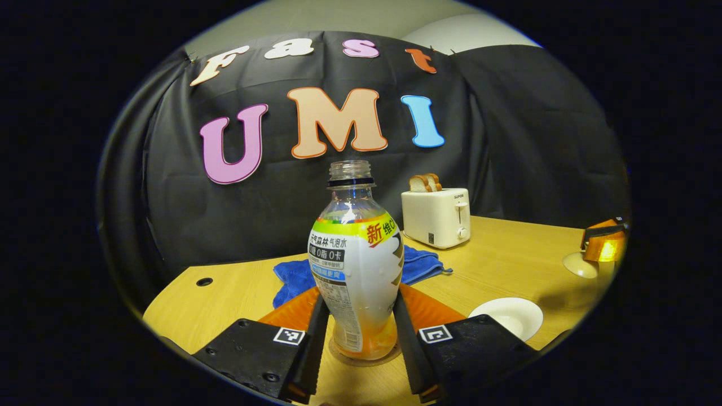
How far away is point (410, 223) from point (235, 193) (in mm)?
584

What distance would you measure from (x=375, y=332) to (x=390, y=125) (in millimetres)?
735

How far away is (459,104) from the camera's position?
79.9 cm

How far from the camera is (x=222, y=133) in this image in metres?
0.45

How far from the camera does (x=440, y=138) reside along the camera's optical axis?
75.6 cm

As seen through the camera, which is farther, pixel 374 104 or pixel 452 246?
pixel 374 104

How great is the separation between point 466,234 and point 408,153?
1.406 feet

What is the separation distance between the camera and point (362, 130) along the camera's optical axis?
60.7cm

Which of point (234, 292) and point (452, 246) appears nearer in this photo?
point (234, 292)

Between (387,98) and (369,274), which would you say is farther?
(387,98)

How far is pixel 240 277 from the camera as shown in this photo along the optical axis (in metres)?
0.36

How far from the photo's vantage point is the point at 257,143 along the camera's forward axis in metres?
0.50

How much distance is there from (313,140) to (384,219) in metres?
0.55

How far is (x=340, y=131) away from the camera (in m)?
0.58

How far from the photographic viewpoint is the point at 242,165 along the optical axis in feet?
1.60

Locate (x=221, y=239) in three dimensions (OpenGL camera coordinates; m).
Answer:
(-0.473, -0.128, -0.471)

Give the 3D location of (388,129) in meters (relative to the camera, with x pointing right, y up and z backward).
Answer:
(0.108, 0.344, -0.652)
